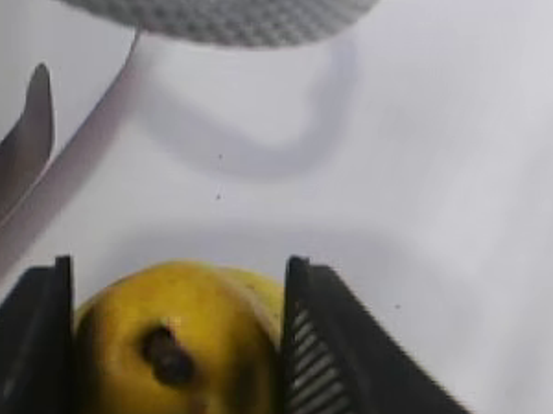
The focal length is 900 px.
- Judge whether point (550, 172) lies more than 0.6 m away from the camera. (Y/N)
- N
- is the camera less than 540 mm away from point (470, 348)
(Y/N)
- Y
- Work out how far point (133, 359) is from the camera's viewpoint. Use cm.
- Around 10.6 cm.
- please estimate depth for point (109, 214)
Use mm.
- Somewhere near 243 mm.
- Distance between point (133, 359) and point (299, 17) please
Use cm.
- Somewhere around 4.4 cm.
